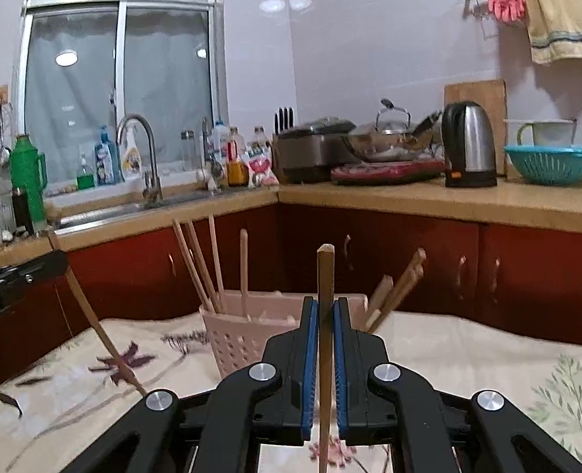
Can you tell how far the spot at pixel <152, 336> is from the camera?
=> 59.5 cm
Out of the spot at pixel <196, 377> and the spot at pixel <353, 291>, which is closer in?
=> the spot at pixel <196, 377>
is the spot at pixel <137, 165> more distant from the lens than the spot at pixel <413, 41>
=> yes
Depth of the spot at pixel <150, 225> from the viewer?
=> 89.6 cm
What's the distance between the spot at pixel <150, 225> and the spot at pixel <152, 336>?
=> 39.9 cm
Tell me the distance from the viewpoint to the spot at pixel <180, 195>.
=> 134.0 cm
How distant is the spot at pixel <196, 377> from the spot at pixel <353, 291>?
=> 58.9 cm
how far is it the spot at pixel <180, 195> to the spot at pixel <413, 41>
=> 117.9 cm
